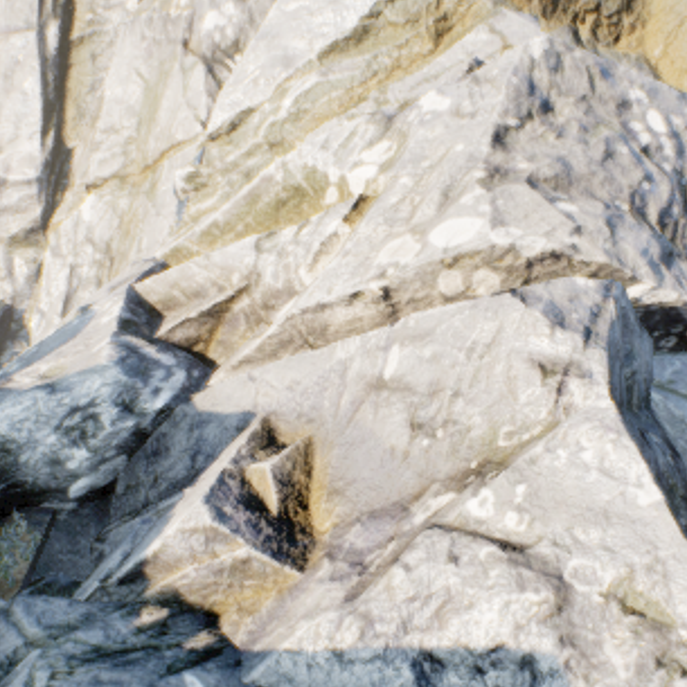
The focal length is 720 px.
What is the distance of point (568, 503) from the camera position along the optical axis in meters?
6.13

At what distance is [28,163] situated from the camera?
89.1 feet

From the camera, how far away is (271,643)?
20.8 feet

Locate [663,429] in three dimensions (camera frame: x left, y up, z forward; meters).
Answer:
(-4.21, -1.14, 8.99)

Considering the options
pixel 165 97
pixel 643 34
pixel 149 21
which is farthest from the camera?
pixel 149 21

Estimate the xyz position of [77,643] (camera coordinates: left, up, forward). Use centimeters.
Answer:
(259, -299, 720)

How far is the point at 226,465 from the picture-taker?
8.37 meters

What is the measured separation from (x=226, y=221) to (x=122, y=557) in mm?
6910

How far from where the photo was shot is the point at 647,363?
9.47 m

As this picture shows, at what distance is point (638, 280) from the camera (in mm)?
10011

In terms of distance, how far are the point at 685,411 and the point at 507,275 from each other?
298 cm

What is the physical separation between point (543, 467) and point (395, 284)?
3.88 metres

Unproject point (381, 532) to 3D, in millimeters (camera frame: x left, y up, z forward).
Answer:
(-409, -1932, 7131)

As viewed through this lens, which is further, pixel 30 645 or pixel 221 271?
pixel 221 271

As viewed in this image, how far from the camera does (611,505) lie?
6.00m

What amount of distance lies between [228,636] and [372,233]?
5.76 meters

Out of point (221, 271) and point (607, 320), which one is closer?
point (607, 320)

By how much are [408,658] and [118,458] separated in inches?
250

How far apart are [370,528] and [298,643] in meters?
1.55

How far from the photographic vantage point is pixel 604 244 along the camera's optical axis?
9.84 m

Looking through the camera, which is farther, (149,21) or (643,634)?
(149,21)

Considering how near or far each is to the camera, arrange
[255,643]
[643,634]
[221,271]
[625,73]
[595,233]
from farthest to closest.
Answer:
1. [625,73]
2. [221,271]
3. [595,233]
4. [255,643]
5. [643,634]

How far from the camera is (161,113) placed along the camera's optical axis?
22033 mm
